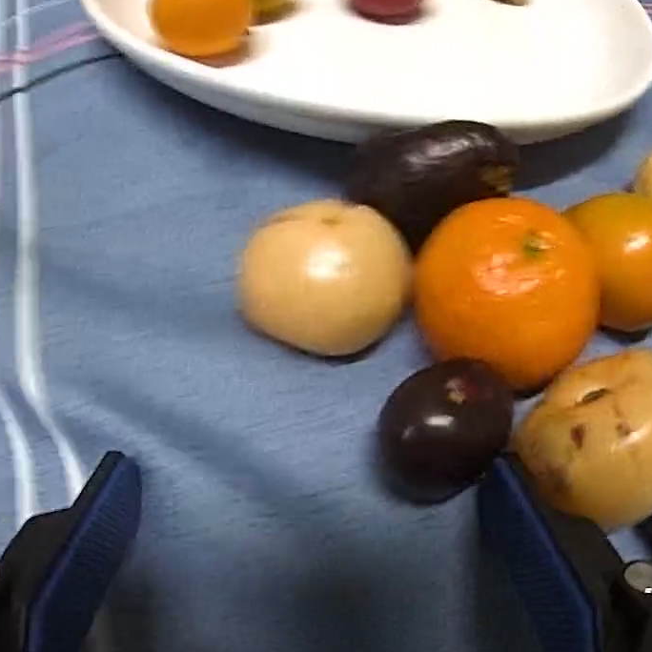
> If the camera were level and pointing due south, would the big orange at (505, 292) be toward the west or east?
west
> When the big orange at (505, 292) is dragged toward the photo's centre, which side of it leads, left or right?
left
